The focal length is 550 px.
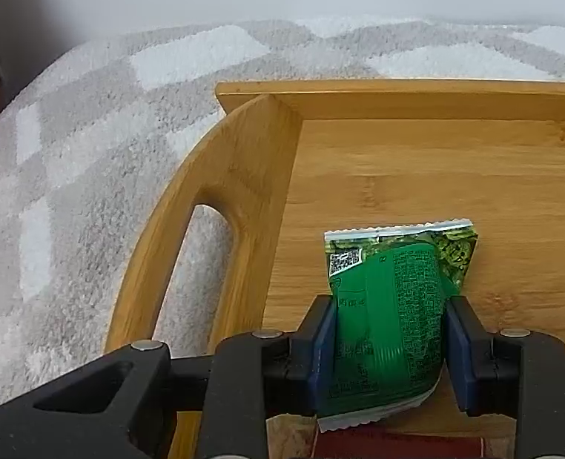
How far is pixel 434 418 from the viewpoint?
0.473ft

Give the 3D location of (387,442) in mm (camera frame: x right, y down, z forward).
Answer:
(26, 57, 138)

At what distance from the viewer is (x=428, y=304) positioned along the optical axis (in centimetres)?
13.8

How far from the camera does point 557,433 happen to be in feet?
0.213

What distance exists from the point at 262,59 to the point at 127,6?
0.179m

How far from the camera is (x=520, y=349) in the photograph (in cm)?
9.4

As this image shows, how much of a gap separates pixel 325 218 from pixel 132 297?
9.0 centimetres

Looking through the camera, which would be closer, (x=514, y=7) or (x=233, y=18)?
(x=514, y=7)

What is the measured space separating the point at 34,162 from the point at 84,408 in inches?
10.38

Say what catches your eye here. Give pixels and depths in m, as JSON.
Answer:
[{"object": "green snack packet", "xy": [391, 302], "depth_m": 0.137}, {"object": "wooden tray", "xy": [547, 101], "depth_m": 0.238}]

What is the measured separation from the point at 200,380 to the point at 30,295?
15.7 cm

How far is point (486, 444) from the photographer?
0.137 m

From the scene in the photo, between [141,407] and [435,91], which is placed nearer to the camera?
[141,407]

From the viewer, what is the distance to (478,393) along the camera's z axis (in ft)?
0.322

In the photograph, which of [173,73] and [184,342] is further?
[173,73]

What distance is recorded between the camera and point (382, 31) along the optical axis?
0.379m

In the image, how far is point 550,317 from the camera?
0.563 feet

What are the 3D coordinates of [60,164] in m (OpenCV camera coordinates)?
(-0.130, -0.034, 0.302)
